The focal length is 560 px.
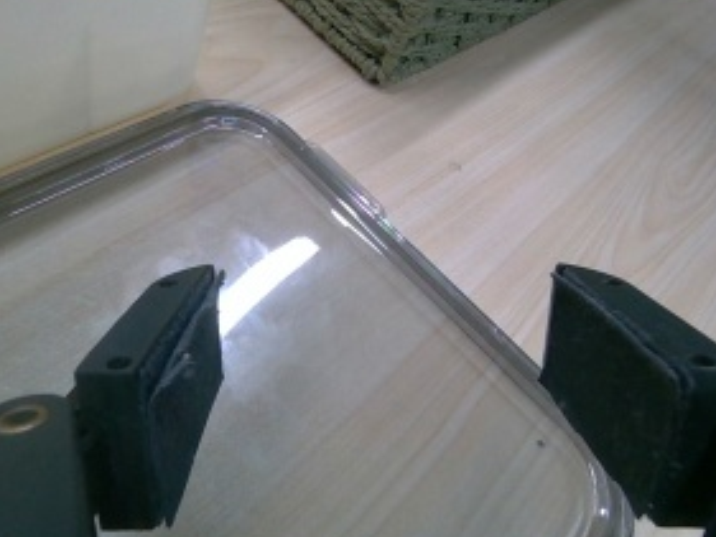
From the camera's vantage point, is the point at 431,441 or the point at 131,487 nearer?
the point at 131,487

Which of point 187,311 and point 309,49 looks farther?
point 309,49

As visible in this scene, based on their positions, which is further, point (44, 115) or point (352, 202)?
point (352, 202)

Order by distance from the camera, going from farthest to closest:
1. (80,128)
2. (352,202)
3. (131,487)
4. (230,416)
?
(352,202), (80,128), (230,416), (131,487)

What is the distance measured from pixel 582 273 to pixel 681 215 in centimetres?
22.3

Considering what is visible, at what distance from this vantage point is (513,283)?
0.216 m

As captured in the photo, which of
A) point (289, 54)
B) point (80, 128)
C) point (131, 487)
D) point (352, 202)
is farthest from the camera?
point (289, 54)

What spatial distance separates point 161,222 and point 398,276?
0.269ft

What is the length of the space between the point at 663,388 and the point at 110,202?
0.157 meters

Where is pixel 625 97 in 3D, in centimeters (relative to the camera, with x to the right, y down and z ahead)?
(15.4, -9.9, 32.4)

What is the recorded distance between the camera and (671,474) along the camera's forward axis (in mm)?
73

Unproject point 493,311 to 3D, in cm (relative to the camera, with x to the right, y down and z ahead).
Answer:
(4.9, 1.6, 20.5)

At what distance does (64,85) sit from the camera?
154 millimetres

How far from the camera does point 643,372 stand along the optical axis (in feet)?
0.250

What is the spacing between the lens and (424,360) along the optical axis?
18.2cm

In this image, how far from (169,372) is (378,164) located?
165 mm

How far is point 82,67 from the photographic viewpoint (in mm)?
153

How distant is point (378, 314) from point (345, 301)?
1.2cm

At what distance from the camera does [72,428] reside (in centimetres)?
6.2

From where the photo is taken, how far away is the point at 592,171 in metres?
0.274

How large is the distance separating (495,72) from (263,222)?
0.170 meters

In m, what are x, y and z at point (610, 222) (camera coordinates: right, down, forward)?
(0.115, -0.021, 0.258)

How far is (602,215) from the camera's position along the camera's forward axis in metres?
0.259
